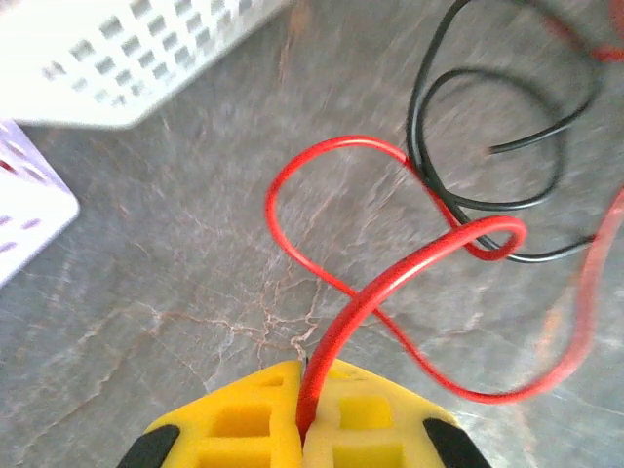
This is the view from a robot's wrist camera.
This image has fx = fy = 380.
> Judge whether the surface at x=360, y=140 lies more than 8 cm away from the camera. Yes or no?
yes
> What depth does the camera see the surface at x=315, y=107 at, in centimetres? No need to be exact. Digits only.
18
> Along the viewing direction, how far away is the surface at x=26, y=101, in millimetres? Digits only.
112
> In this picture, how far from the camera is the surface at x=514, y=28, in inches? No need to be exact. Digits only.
7
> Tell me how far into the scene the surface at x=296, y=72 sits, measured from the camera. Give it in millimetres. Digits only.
179
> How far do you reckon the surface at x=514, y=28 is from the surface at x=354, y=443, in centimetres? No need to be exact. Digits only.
19
